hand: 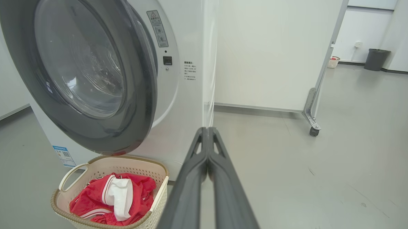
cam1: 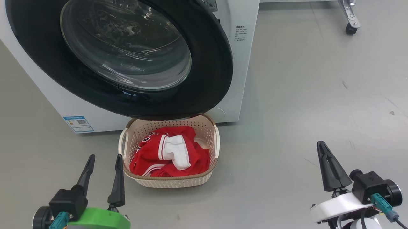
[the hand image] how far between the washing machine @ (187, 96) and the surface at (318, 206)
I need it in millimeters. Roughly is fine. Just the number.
599
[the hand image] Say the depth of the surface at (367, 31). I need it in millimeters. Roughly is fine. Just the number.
2774
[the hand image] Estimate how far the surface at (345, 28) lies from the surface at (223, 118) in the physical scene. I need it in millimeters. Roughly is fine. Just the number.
3089
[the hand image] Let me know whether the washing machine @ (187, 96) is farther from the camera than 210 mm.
Yes
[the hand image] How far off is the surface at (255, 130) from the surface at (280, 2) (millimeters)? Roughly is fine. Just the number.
659
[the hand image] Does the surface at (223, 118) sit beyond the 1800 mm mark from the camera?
No
